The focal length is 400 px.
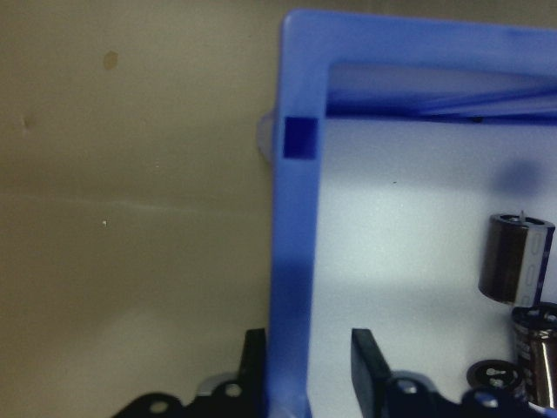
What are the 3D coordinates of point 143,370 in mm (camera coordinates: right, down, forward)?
(-89, 104, 258)

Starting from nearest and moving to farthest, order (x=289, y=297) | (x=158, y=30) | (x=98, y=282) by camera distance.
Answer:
(x=289, y=297) < (x=158, y=30) < (x=98, y=282)

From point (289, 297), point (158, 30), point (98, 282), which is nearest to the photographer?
point (289, 297)

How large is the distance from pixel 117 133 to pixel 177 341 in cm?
13.3

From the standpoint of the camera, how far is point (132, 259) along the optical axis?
9.62 inches

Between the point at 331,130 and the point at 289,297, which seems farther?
the point at 331,130

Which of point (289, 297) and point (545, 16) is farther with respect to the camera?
point (545, 16)

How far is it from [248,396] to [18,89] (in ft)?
0.695

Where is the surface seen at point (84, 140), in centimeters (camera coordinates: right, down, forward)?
(-11.2, -3.9, 22.9)

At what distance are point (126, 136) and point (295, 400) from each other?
17.5 cm

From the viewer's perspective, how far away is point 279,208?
105 millimetres

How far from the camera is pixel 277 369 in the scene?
115 mm

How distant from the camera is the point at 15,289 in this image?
0.799ft

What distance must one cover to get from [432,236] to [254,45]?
0.487ft

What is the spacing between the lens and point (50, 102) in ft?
0.734

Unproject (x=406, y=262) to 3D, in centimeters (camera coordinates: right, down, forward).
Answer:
(7.2, 3.1, 23.2)

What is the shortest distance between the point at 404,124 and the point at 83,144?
7.12 inches

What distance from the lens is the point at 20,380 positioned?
10.03 inches

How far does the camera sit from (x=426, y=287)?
240mm

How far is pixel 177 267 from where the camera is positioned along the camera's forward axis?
0.247m

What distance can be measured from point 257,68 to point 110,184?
4.24 inches

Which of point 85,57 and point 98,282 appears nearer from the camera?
point 85,57

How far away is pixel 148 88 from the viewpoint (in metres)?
0.225
